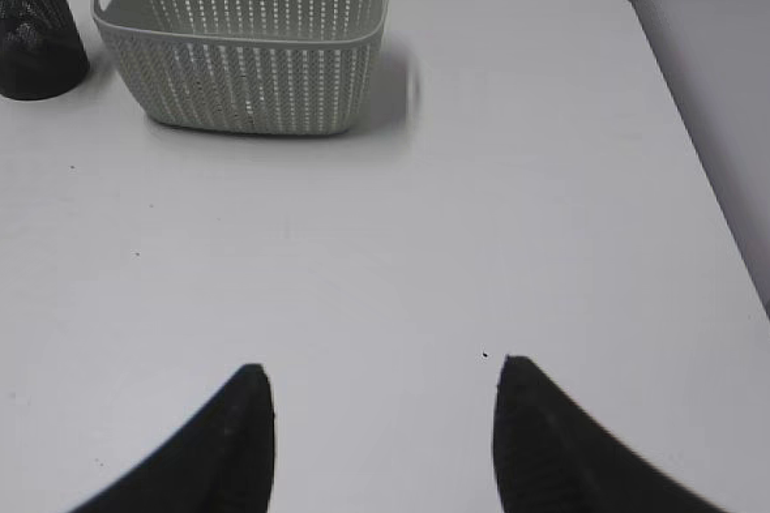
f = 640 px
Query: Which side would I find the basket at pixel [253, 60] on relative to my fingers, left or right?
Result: Left
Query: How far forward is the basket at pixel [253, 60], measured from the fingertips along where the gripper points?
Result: 36.2 centimetres
